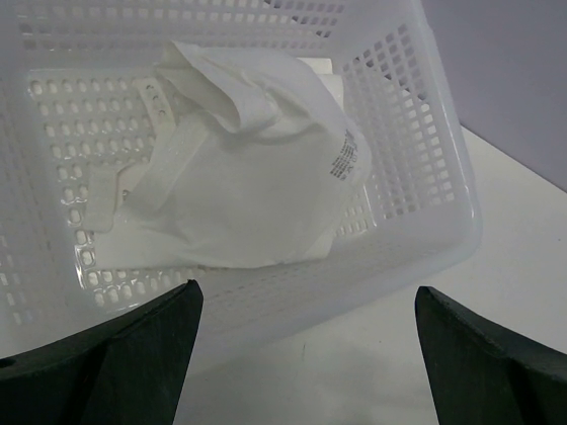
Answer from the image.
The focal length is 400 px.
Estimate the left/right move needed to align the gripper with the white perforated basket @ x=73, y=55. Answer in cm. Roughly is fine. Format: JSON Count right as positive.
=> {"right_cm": -18}
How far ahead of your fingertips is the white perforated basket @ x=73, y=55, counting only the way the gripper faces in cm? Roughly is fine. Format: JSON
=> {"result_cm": 20}
